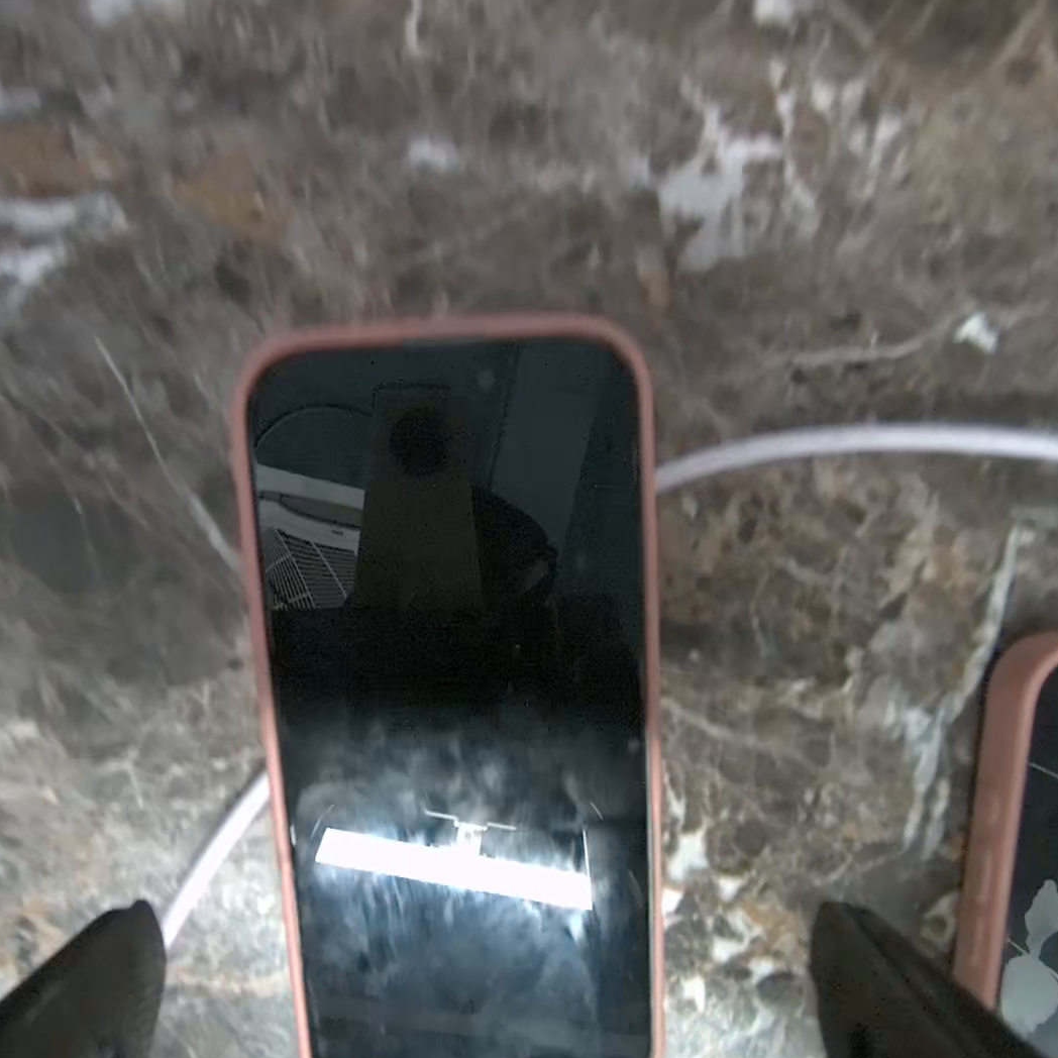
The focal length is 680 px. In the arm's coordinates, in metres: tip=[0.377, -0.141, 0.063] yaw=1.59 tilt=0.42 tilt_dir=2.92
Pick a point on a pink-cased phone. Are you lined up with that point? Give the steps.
Pink-cased phone: at (453, 721)
Going straight down, the gripper lands at: (461, 814)
Offset right in the picture ~ -0.002 m
Offset up in the picture ~ 0.018 m
Picture right, in the arm's axes = (cos(yaw), sin(yaw)) = (cos(1.59), sin(1.59)) = (-0.019, 1.000)
Picture up, in the arm's axes = (-sin(yaw), cos(yaw)) = (-1.000, -0.019)
Move = offset right * picture right + offset up * picture up = -0.002 * (-0.019, 1.000) + 0.018 * (-1.000, -0.019) = (-0.018, -0.002) m
New position = tip + move = (0.377, -0.141) + (-0.018, -0.002) = (0.359, -0.143) m
Distance to move = sqrt((-0.018)**2 + (-0.002)**2) = 0.018 m
Lined up (within 0.02 m)? 0.018 < 0.02, so yes
